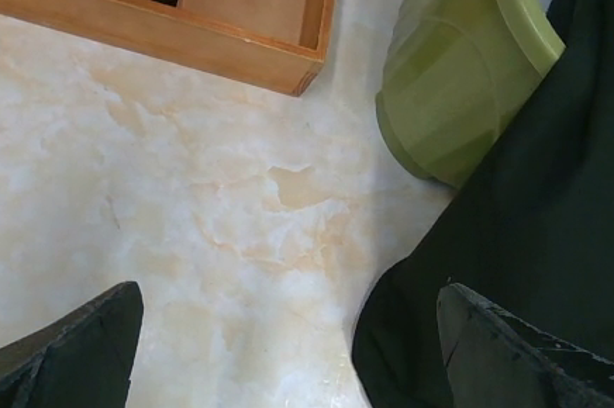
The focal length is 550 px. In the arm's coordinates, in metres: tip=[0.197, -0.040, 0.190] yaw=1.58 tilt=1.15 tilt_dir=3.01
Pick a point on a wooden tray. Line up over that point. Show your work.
Wooden tray: pixel (249, 17)
Spot straight below the gripper: (199, 337)
Error right in the image ≈ 0.024 m
Error up in the image ≈ 0.210 m
Image right, in the arm's axes = (cos(yaw), sin(yaw)) = (cos(1.58), sin(1.58)) = (-0.009, 1.000)
Image up, in the arm's axes = (-sin(yaw), cos(yaw)) = (-1.000, -0.009)
Move = error right × image right + error up × image up = 0.024 × (-0.009, 1.000) + 0.210 × (-1.000, -0.009) = (-0.210, 0.022) m
New position = tip + move = (0.197, -0.040) + (-0.210, 0.022) = (-0.013, -0.018) m
Distance to move = √((-0.210)² + 0.022²) = 0.211 m
Already lined up (within 0.02 m)? 0.211 ≥ 0.02, so no
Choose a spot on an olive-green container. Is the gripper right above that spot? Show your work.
Olive-green container: pixel (475, 45)
Spot straight below the gripper: (199, 337)
Error right in the image ≈ 0.105 m
Error up in the image ≈ 0.129 m
Image right, in the arm's axes = (cos(yaw), sin(yaw)) = (cos(1.58), sin(1.58)) = (-0.009, 1.000)
Image up, in the arm's axes = (-sin(yaw), cos(yaw)) = (-1.000, -0.009)
Move = error right × image right + error up × image up = 0.105 × (-0.009, 1.000) + 0.129 × (-1.000, -0.009) = (-0.130, 0.104) m
New position = tip + move = (0.197, -0.040) + (-0.130, 0.104) = (0.067, 0.064) m
Distance to move = √((-0.130)² + 0.104²) = 0.166 m
Lined up (within 0.02 m)? 0.166 ≥ 0.02, so no
